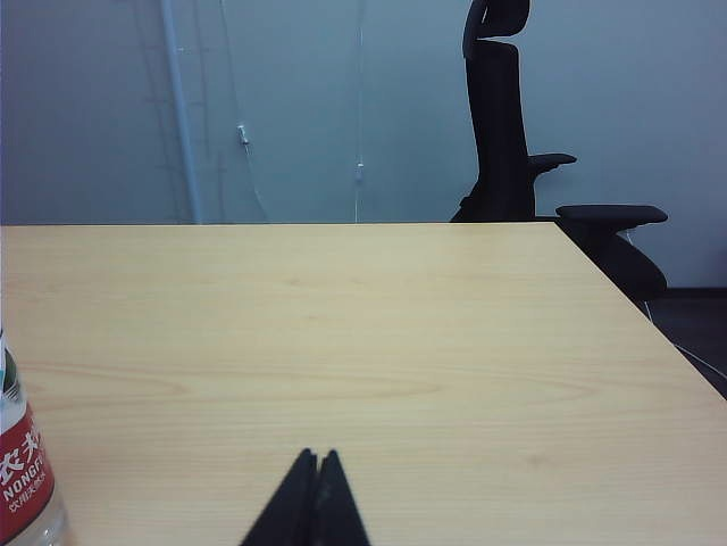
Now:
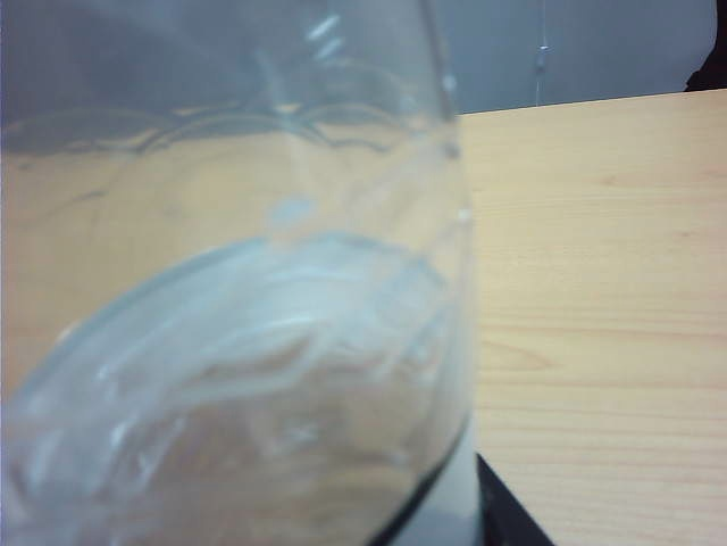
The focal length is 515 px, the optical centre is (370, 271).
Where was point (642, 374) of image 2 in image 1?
[236, 394]
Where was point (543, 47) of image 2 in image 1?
[360, 164]
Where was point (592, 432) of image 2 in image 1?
[191, 424]
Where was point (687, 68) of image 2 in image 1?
[467, 193]
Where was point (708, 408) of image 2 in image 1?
[257, 409]
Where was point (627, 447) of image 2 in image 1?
[204, 430]
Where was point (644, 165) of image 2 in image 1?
[320, 273]
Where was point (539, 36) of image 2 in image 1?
[356, 156]
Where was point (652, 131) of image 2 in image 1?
[340, 250]
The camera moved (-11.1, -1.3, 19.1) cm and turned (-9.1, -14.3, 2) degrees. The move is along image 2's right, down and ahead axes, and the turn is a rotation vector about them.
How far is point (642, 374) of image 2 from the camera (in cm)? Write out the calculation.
Same point in image 1: (236, 394)
Lens distortion: small
Corrected for the turn = (236, 394) rotated by (9.1, 14.3, -2) degrees = (372, 309)
Parallax in x = 372 - 642 = -270 px
Pixels from centre = 372 - 370 = 2 px
Depth = (focal length · move right - pixels from centre · move ahead) / parallax = (515 · (-11.1) - 2 · 19.1) / (-270) = (-5716.5 - 38.2) / (-270) = -5754.7 / (-270) = 21.3 cm
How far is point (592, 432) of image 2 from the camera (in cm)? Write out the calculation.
Same point in image 1: (191, 424)
Lens distortion: small
Corrected for the turn = (191, 424) rotated by (9.1, 14.3, -2) degrees = (333, 336)
Parallax in x = 333 - 592 = -259 px
Pixels from centre = 333 - 370 = -37 px
Depth = (focal length · move right - pixels from centre · move ahead) / parallax = (515 · (-11.1) - (-37) · 19.1) / (-259) = (-5716.5 - (-706.7)) / (-259) = -5009.8 / (-259) = 19.3 cm
